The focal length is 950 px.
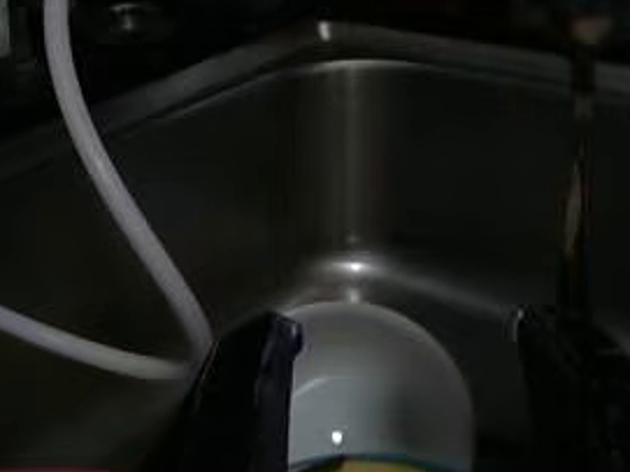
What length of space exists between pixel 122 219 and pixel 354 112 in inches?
12.58

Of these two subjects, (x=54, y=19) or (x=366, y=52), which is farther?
(x=366, y=52)

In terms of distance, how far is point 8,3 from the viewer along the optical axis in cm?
52.0

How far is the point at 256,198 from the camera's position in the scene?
64.4cm

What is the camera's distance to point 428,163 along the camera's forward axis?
2.207 feet

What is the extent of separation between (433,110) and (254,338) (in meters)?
0.573

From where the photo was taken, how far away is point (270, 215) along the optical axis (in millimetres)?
659

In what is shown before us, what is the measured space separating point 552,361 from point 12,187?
0.442 meters

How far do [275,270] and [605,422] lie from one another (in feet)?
1.943

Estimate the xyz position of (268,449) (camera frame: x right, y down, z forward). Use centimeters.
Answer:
(-0.4, 1.9, 8.8)

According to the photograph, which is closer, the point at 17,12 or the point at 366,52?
the point at 17,12

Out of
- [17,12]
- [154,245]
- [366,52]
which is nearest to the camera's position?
[154,245]

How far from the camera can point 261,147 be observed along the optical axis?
24.99 inches

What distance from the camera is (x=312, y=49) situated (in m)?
0.690

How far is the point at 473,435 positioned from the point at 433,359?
0.049 m

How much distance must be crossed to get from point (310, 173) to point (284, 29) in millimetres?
109

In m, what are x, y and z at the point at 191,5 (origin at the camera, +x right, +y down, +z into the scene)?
(-0.091, -0.171, 0.689)

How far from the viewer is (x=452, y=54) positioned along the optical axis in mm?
663

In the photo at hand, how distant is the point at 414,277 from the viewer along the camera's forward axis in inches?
27.39

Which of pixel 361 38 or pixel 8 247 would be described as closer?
pixel 8 247

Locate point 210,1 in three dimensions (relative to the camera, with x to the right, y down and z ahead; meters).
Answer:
(-0.078, -0.177, 0.698)

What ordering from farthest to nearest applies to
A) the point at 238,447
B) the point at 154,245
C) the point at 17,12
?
the point at 17,12, the point at 154,245, the point at 238,447

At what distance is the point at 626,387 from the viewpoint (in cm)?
8.9
